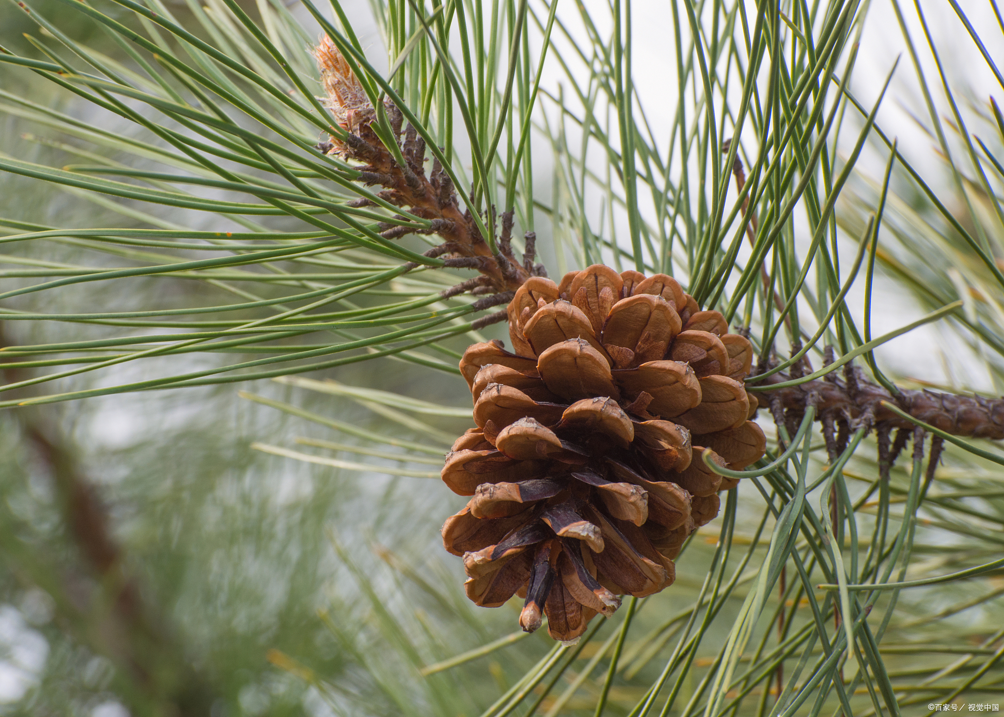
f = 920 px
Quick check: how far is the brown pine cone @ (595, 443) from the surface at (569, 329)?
20 millimetres
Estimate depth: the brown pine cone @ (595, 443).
155 millimetres
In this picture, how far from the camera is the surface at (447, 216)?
173 millimetres
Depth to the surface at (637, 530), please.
154 millimetres
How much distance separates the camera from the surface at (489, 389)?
148 millimetres
